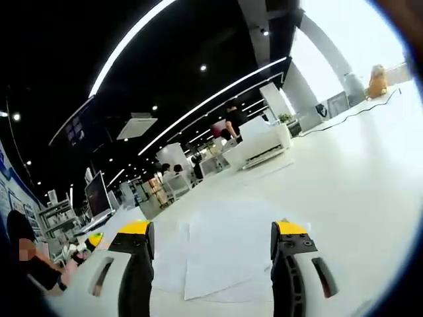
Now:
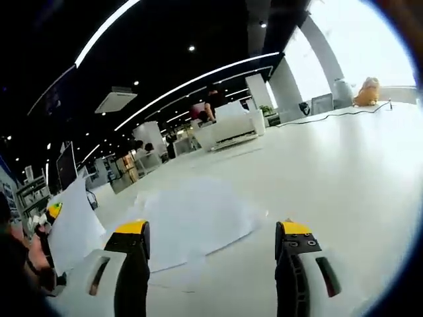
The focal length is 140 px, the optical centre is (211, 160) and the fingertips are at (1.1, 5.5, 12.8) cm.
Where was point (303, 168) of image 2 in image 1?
[333, 179]
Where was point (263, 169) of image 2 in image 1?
[298, 185]
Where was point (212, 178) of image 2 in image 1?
[247, 199]
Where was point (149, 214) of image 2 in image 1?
[189, 239]
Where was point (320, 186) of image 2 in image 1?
[349, 193]
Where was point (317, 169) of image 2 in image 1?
[346, 177]
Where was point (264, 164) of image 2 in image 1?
[298, 179]
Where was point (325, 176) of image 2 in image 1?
[354, 184]
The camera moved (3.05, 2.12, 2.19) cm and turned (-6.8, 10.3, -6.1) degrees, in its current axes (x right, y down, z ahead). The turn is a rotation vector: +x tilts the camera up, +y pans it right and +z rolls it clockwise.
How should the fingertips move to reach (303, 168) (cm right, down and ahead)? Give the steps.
Match in image 1: (333, 179)
Lens distortion: too large to triangulate
Depth by eye ≈ 22.3 cm
Right of the camera ≈ 17.2 cm
Down from the camera ≈ 1.6 cm
Offset = (right, down, depth) - fingertips = (17.2, 1.6, 22.3) - (1.1, 5.5, 12.8) = (16.1, -3.9, 9.5) cm
Between the fingers? no
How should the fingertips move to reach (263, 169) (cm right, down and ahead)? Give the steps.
Match in image 1: (298, 185)
Lens distortion: too large to triangulate
Depth by eye ≈ 29.9 cm
Right of the camera ≈ 11.6 cm
Down from the camera ≈ 2.0 cm
Offset = (right, down, depth) - fingertips = (11.6, 2.0, 29.9) - (1.1, 5.5, 12.8) = (10.5, -3.5, 17.1) cm
Between the fingers? no
